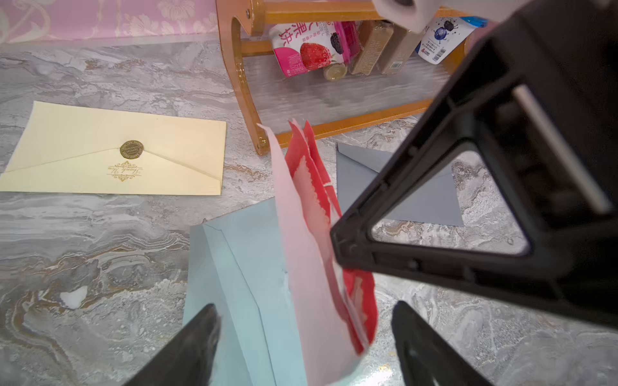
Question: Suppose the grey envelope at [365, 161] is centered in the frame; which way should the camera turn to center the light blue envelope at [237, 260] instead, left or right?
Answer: Left

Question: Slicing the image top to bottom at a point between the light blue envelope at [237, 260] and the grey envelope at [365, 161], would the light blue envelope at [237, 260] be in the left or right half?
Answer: Left

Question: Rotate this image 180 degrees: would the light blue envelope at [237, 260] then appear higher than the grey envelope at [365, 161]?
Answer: Yes

